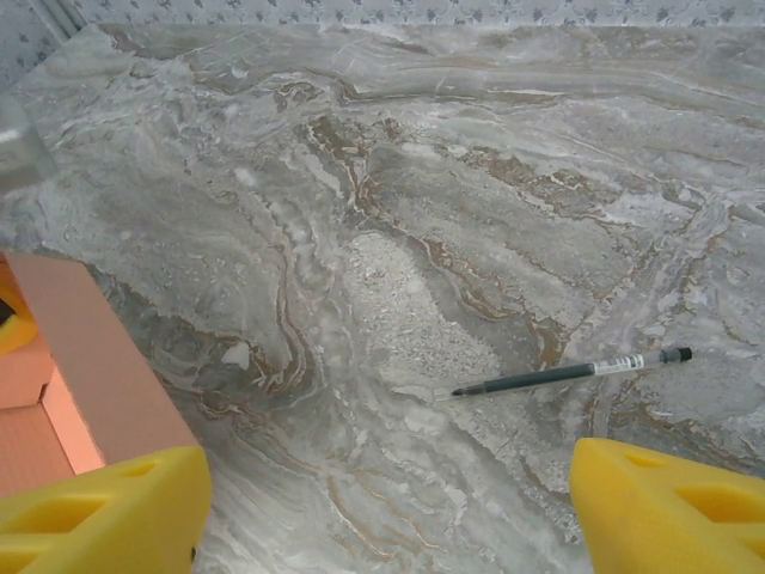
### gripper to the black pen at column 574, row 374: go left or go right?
right

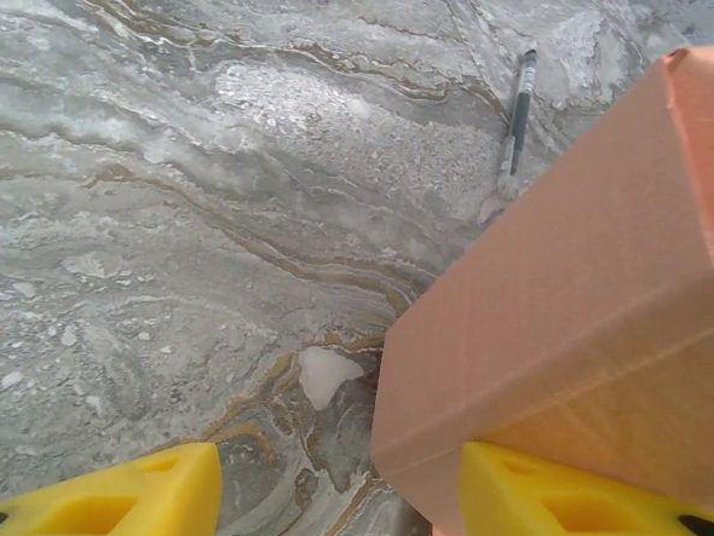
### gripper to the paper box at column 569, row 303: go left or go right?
right

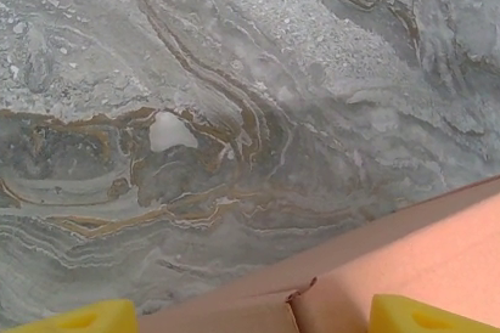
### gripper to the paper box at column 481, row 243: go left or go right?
right

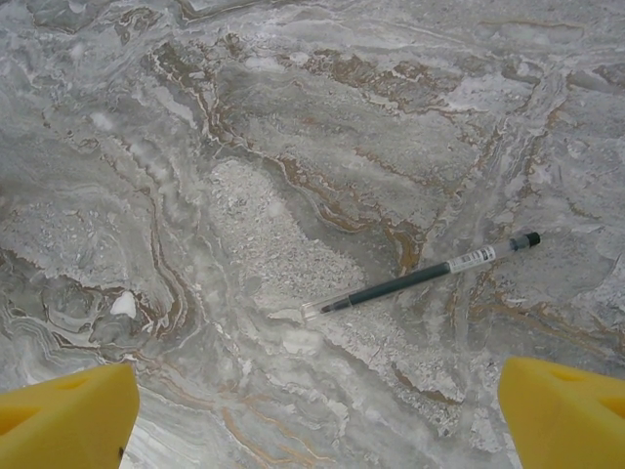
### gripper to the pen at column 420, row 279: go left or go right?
right

